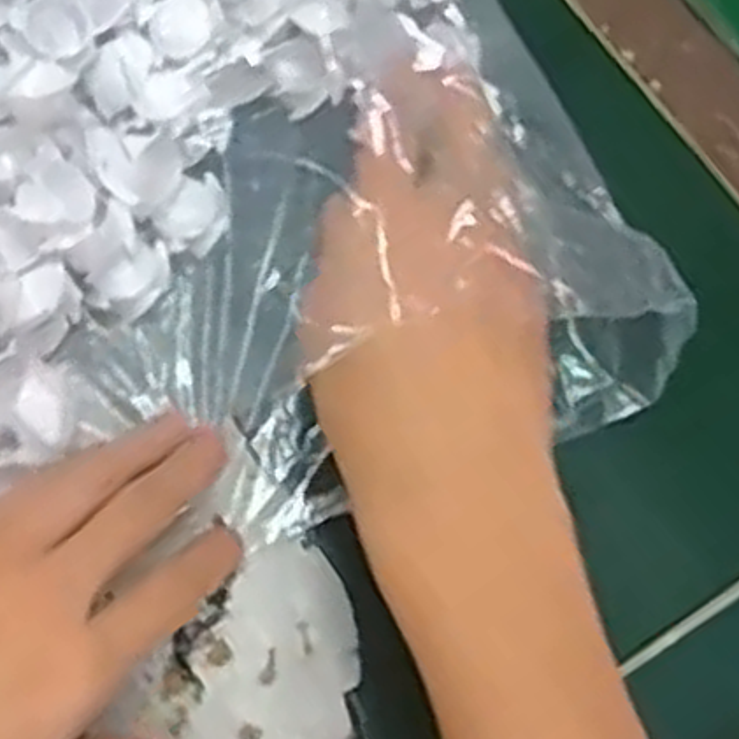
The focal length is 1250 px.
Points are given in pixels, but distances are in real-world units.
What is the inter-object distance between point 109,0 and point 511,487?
0.738ft

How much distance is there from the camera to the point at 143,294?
0.441 m

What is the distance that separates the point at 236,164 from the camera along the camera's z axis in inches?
18.62

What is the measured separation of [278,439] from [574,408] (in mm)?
107

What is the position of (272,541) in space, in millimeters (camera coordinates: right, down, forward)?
(-34, 56, 436)

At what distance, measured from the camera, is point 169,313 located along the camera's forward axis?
17.97 inches

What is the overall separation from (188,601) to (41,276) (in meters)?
0.116

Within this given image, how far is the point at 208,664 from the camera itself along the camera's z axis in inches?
16.79

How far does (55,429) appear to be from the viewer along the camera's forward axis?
0.407 m

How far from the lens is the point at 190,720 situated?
42.0 cm

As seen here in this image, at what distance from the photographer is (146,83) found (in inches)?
17.62

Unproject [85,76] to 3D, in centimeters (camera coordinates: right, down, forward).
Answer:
(-10.3, -10.6, 43.8)

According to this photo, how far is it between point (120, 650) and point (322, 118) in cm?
21.5

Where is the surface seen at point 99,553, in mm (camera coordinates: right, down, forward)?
(-82, 54, 383)

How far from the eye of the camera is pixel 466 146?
47.0cm

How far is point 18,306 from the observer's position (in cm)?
41.1

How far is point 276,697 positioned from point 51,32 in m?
0.239
